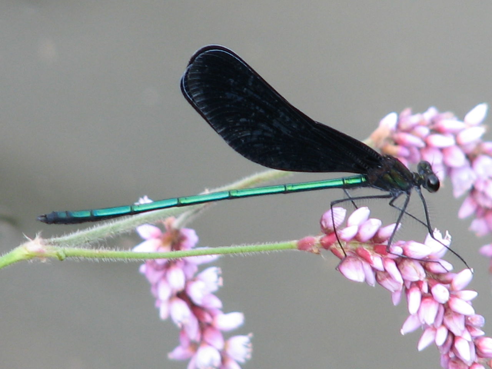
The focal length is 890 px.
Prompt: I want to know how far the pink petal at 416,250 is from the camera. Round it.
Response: Around 13 centimeters.

